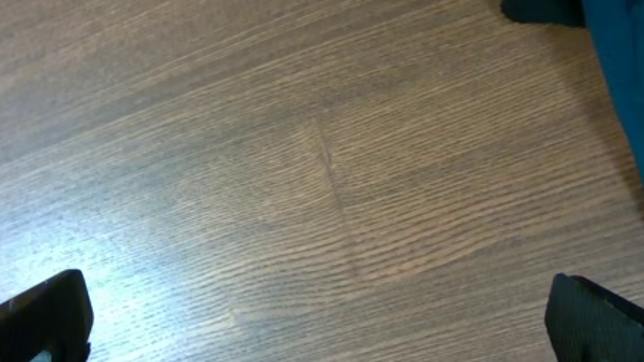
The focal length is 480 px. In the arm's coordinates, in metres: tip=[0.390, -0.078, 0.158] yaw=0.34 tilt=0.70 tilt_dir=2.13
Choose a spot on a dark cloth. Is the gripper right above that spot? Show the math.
Dark cloth: at (541, 2)
Going straight down, the gripper lands at: (386, 265)
Gap right in the image ≈ 0.085 m
Gap up in the image ≈ 0.133 m
Image right, in the arm's axes = (cos(yaw), sin(yaw)) = (cos(0.34), sin(0.34)) = (0.943, 0.333)
Image up, in the arm's axes = (-sin(yaw), cos(yaw)) = (-0.333, 0.943)
Move = gap right × image right + gap up × image up = 0.085 × (0.943, 0.333) + 0.133 × (-0.333, 0.943) = (0.036, 0.154) m
Goal = tip + move = (0.390, -0.078) + (0.036, 0.154) = (0.426, 0.076) m
Distance to move = √(0.036² + 0.154²) = 0.158 m
Lined up (within 0.02 m)? 0.158 ≥ 0.02, so no
